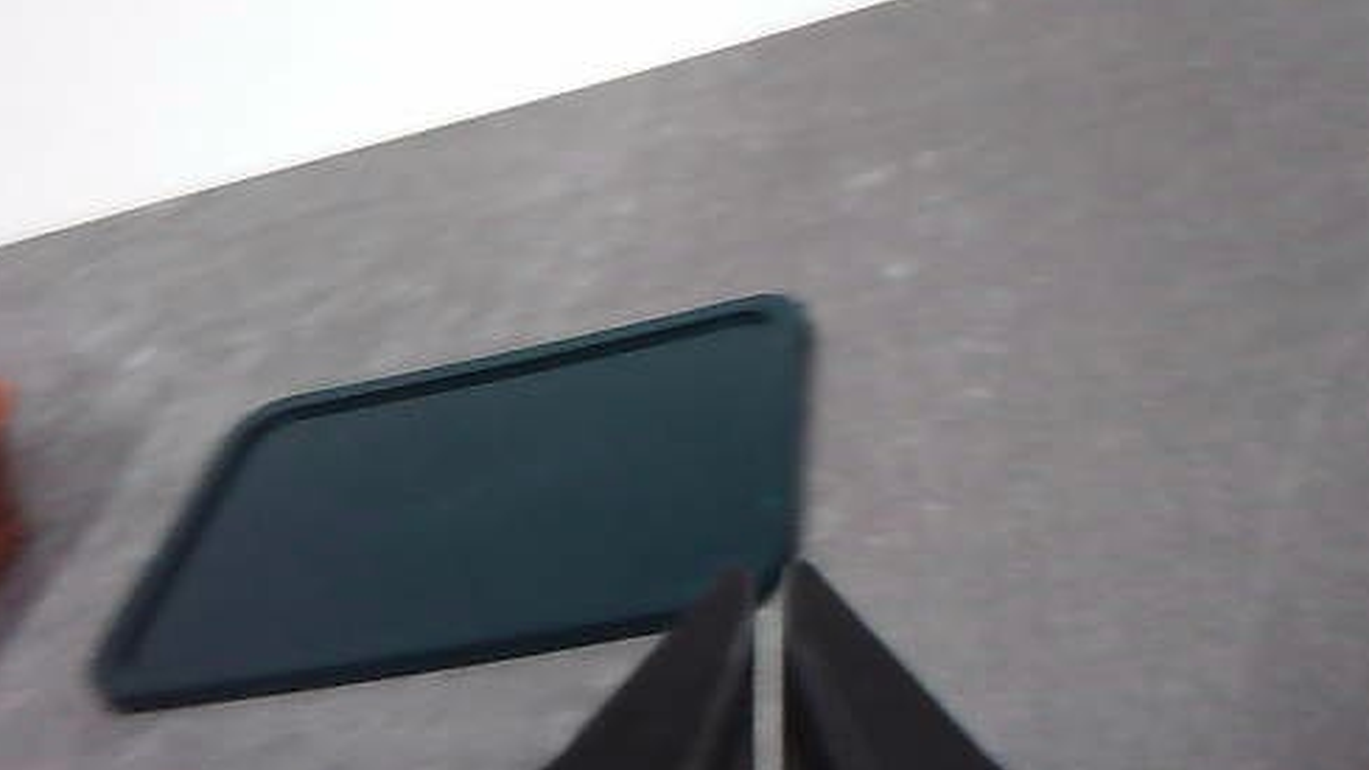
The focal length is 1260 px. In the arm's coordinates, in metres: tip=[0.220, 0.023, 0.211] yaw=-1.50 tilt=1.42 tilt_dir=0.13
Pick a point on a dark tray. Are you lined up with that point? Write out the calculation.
Dark tray: pixel (474, 508)
Going straight down, the gripper lands: below the picture
Offset right in the picture ≈ -0.178 m
Offset up in the picture ≈ 0.276 m
Picture right, in the arm's axes = (cos(yaw), sin(yaw)) = (cos(-1.50), sin(-1.50)) = (0.071, -0.997)
Picture up, in the arm's axes = (-sin(yaw), cos(yaw)) = (0.997, 0.071)
Move = offset right × picture right + offset up × picture up = -0.178 × (0.071, -0.997) + 0.276 × (0.997, 0.071) = (0.263, 0.197) m
New position = tip + move = (0.220, 0.023) + (0.263, 0.197) = (0.483, 0.220) m
Distance to move = √(0.263² + 0.197²) = 0.329 m
Lined up (within 0.02 m)? 0.329 ≥ 0.02, so no
